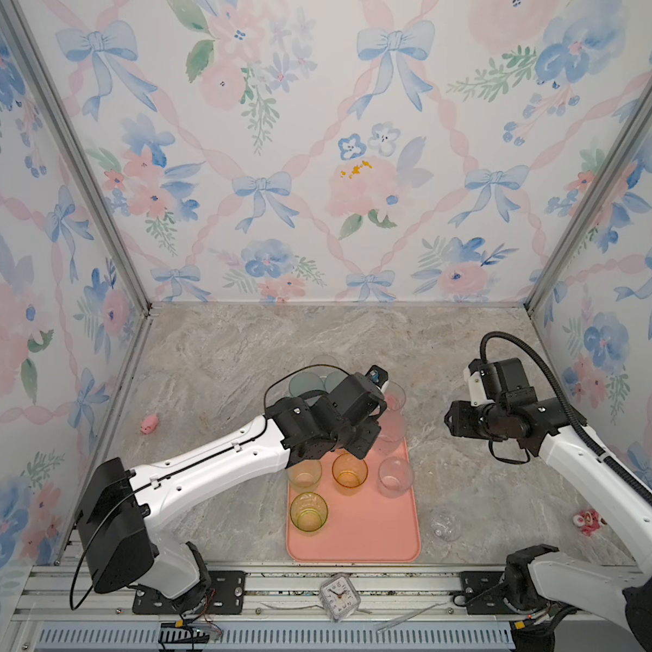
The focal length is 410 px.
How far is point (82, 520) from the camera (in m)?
0.458
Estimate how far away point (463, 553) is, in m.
0.807
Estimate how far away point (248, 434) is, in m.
0.504
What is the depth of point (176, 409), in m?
1.010
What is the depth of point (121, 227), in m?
1.069
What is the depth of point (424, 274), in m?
1.209
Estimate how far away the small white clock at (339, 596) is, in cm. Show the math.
Endpoints: (321, 605), (357, 587)
Physical size ≈ 7.2 cm
Apparent size = √((357 − 321)² + (605 − 587)²) = 40 px
Distance = focal length × physical size ÷ apparent size = 410 × 7.2 ÷ 40 = 73.8 cm
